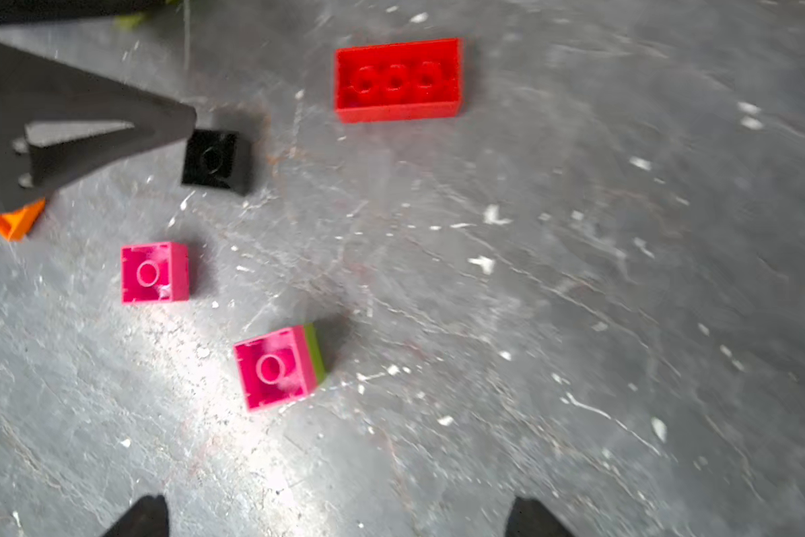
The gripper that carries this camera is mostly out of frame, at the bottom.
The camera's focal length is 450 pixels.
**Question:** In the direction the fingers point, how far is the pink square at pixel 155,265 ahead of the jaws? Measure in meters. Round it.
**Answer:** 0.16 meters

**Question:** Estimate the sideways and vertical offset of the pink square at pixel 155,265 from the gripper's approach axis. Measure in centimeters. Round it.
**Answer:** left by 11 centimeters and down by 3 centimeters

